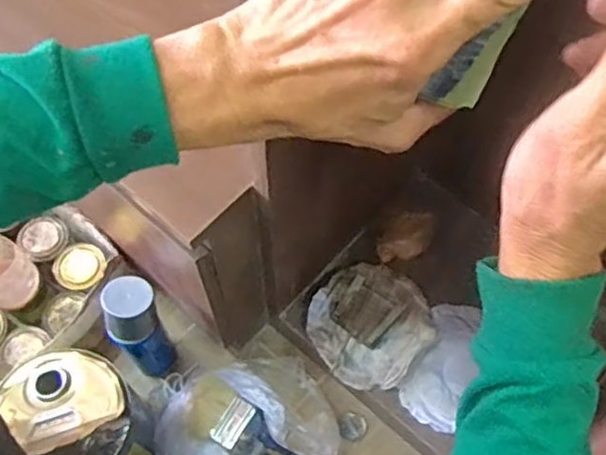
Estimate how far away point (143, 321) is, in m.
0.864
